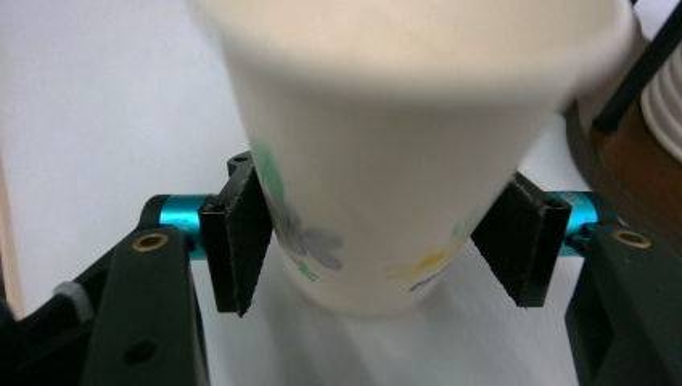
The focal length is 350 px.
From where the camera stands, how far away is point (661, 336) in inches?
1.83

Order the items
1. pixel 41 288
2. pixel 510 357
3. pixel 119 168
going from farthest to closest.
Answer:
pixel 119 168, pixel 41 288, pixel 510 357

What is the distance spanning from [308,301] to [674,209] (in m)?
0.117

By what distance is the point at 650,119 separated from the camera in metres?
0.121

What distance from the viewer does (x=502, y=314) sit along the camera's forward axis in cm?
10.4

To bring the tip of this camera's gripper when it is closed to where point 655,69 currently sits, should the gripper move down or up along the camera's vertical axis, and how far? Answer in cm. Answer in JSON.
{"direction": "up", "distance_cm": 4.4}

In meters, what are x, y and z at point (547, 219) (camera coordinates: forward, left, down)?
(0.070, -0.042, 0.005)

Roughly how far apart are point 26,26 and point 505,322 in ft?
1.012

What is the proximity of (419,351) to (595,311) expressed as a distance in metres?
0.050

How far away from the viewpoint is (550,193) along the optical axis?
3.01 inches

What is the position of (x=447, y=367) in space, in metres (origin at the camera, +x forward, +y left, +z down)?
(0.098, -0.030, 0.049)

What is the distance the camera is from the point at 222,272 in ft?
0.240

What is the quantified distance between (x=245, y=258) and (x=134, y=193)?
87 mm

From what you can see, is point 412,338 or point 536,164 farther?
point 536,164

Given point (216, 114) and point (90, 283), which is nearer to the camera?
point (90, 283)

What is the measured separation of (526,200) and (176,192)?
0.403 feet

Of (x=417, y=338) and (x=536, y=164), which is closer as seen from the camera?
(x=417, y=338)

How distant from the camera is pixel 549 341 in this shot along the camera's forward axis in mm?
99

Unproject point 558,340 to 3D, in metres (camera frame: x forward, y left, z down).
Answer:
(0.099, -0.062, 0.042)

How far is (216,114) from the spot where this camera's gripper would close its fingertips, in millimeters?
92

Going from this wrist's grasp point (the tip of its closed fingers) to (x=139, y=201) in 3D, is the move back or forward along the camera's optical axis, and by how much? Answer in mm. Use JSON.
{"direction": "forward", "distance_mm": 25}

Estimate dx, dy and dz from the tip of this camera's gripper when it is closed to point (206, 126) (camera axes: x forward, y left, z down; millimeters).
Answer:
(45, 69, -36)

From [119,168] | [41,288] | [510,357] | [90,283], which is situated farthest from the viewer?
[119,168]

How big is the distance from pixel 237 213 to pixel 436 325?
2.70 inches

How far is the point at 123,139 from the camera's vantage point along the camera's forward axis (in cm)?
15.7

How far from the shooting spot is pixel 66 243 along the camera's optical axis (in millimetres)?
129

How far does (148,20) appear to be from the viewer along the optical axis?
21.3 centimetres
